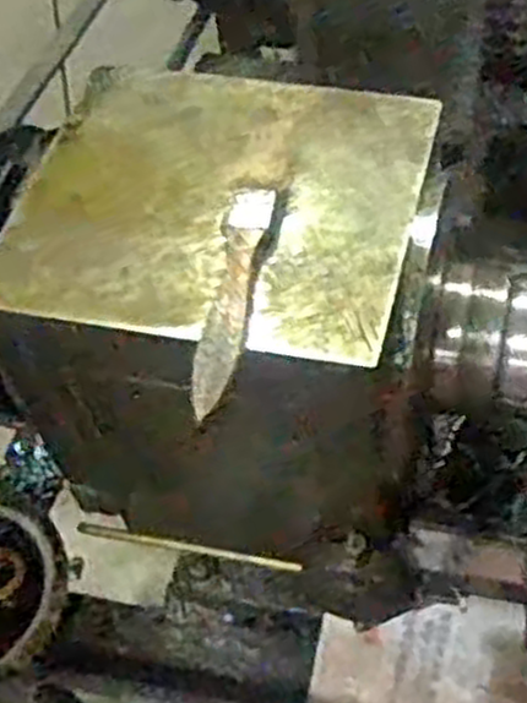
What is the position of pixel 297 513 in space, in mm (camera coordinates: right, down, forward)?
(19, 87, 524)

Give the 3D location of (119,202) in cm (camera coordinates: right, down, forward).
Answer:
(-6.1, -6.4, 42.7)

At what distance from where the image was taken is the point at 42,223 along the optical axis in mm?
427

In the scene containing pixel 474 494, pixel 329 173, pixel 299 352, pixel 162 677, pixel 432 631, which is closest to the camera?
pixel 299 352

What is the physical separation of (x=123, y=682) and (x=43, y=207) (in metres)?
0.330

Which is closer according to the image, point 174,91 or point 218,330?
point 218,330

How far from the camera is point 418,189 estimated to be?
41.6cm

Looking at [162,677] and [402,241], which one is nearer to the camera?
[402,241]

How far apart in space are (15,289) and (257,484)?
0.184 metres

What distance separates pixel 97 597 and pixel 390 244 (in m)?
0.331

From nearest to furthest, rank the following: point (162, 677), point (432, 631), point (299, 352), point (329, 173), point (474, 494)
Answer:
point (299, 352) < point (329, 173) < point (474, 494) < point (432, 631) < point (162, 677)

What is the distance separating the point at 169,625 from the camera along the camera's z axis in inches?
24.96

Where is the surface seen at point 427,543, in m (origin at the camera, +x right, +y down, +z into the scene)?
(0.086, 0.101, 0.506)

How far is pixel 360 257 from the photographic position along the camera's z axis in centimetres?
39.8

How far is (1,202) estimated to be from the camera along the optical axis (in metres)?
0.456

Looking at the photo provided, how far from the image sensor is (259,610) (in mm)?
629

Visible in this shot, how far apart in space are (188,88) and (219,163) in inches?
2.49

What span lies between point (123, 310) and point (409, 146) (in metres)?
0.149

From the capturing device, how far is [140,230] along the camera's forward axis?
41.5 cm

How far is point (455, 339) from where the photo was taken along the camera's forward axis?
0.429m

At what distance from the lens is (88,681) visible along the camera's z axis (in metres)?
0.612

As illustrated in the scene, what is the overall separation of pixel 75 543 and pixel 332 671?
177mm
